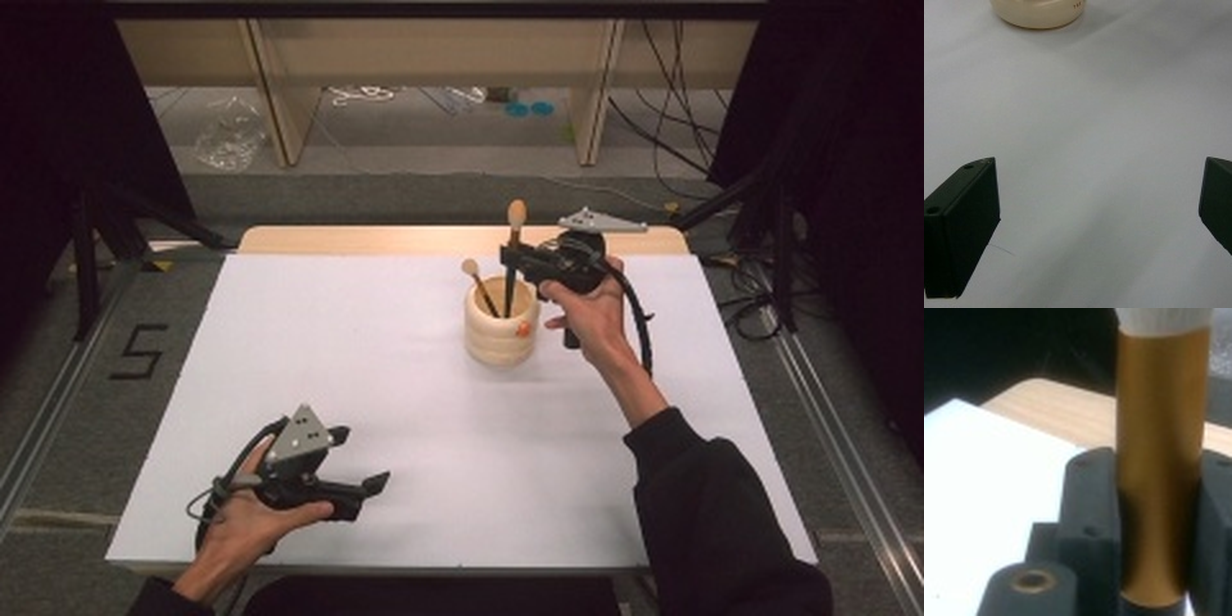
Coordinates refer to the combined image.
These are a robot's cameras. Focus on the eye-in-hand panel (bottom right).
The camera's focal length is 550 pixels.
**What's the distance to the brush seen at (1160, 468) from the camera position (centimetres)?**
8.9 centimetres from the camera.

**Could you figure out which of the spot at (1101, 473) and the spot at (932, 314) is farther away?**
That's the spot at (932, 314).

**Which is at less depth: the spot at (1084, 521) or the spot at (937, 549)?**
The spot at (1084, 521) is closer.

**depth of the spot at (1134, 427)
[centimetres]**
Roughly 8.8 centimetres.

**Work out how far the brush seen at (1160, 468) is from the spot at (1011, 344). [centimetres]**
Close to 129.3 centimetres.

**Verify: the spot at (1091, 594) has smaller depth from the camera than the spot at (1011, 344). Reply YES or NO.**
YES.

